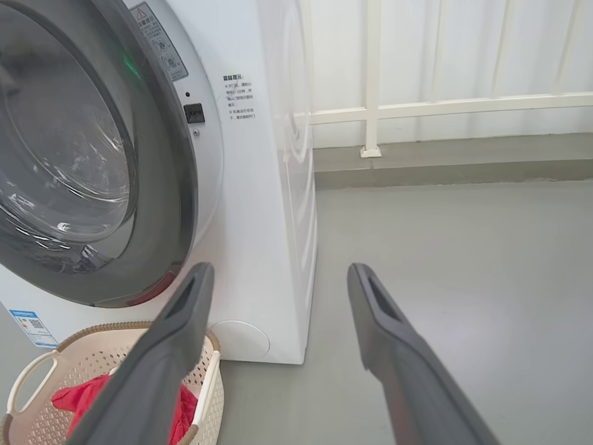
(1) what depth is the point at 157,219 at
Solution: 408 millimetres
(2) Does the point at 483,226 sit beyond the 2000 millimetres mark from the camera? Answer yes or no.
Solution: no
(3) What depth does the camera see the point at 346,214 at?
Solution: 1123 millimetres
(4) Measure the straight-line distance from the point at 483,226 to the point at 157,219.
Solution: 907 millimetres
